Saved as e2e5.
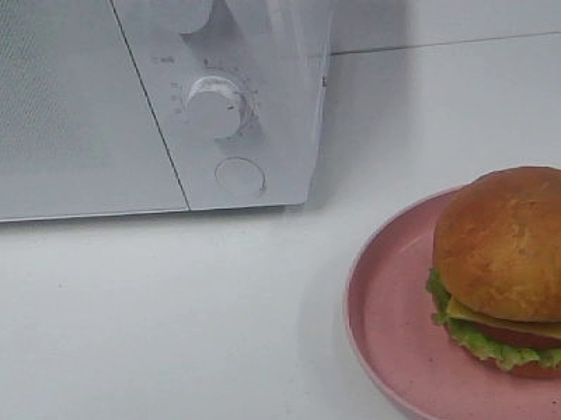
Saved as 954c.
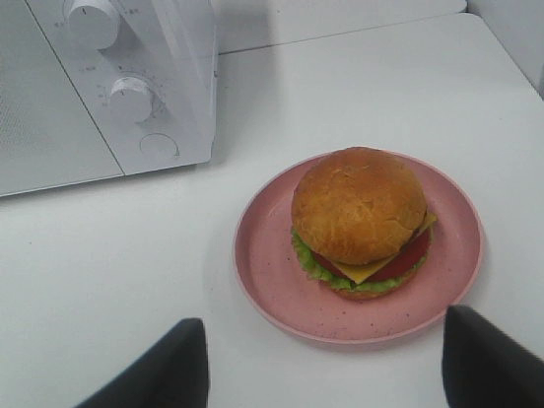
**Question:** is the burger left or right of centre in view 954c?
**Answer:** right

